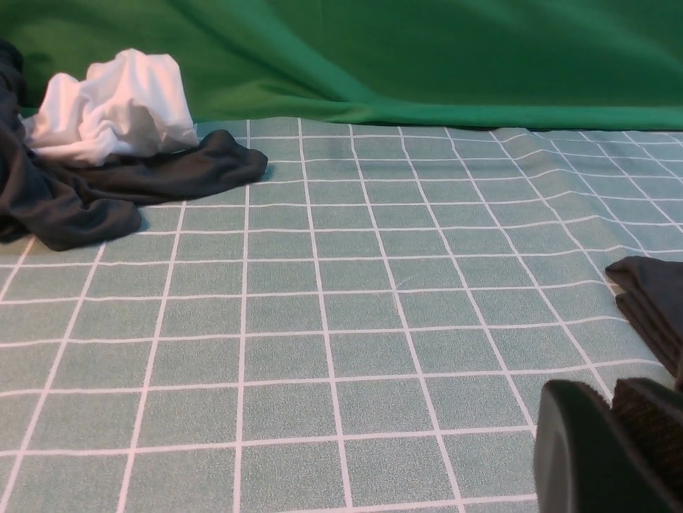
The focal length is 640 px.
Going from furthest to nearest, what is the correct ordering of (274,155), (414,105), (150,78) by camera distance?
1. (414,105)
2. (274,155)
3. (150,78)

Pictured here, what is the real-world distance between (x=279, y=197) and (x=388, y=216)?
8.8 cm

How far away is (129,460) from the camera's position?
288 mm

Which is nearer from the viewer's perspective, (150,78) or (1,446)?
(1,446)

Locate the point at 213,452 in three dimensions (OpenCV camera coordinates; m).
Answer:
(-0.058, 0.089, 0.293)

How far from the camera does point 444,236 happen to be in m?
0.47

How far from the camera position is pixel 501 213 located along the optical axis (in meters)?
0.50

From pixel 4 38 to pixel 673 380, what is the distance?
0.61m

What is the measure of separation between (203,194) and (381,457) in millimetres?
280

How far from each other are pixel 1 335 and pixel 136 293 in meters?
0.07

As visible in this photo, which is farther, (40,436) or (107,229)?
(107,229)

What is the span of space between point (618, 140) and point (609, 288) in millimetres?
282

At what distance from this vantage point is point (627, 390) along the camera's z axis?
10.7 centimetres

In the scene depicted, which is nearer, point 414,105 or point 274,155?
point 274,155

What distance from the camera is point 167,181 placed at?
48.5 cm

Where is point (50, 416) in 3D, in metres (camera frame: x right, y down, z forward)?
(-0.138, 0.076, 0.308)

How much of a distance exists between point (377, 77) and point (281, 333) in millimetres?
344

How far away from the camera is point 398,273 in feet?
1.39

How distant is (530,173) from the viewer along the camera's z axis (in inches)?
22.28

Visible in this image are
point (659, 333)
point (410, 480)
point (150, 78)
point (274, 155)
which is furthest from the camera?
point (274, 155)

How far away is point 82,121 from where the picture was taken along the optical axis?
0.47m

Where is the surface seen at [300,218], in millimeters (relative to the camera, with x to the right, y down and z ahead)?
(-31, -29, 482)

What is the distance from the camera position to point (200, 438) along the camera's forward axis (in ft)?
0.98
